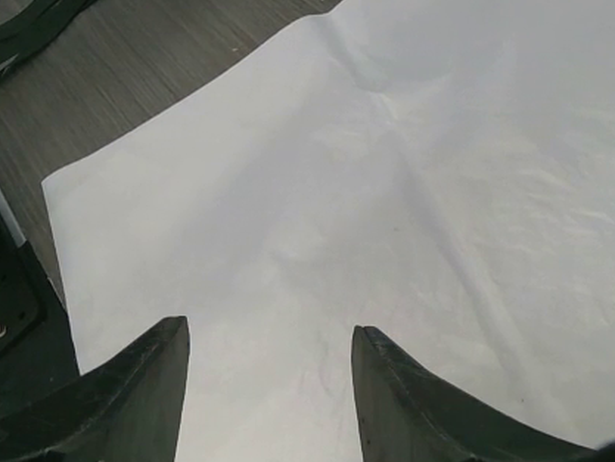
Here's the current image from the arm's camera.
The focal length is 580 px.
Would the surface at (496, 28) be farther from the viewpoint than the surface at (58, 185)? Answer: Nope.
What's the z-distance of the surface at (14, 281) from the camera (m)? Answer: 0.419 m.
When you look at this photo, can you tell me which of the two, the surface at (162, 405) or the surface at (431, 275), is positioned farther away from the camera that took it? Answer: The surface at (431, 275).
